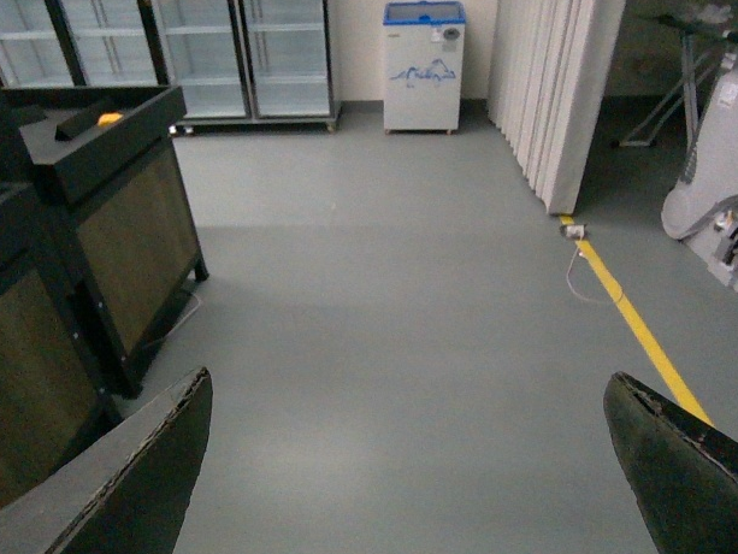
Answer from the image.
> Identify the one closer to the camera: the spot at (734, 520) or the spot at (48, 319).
The spot at (734, 520) is in front.
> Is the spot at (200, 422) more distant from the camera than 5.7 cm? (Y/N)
Y
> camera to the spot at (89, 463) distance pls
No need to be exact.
Approximately 7 cm.
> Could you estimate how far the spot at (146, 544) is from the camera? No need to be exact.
Approximately 8 cm.
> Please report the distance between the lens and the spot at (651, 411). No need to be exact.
It's 8 cm away.
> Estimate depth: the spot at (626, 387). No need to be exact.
It's 9 cm away.
